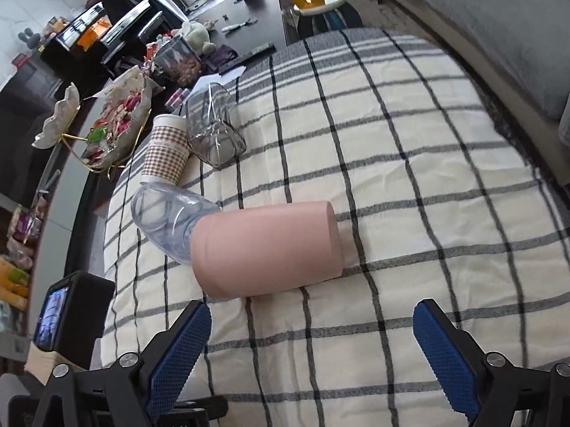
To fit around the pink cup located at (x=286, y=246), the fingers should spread 2.5 in.
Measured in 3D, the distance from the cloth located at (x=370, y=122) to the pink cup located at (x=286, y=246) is 6.6 in.
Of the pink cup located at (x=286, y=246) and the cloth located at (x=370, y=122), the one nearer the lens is the pink cup.
